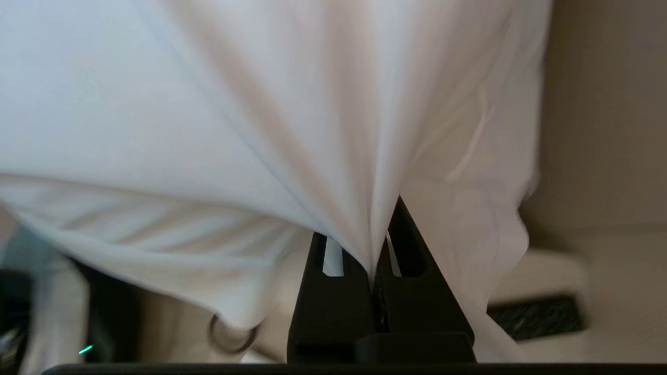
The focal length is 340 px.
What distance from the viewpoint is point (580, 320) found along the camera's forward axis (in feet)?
1.40
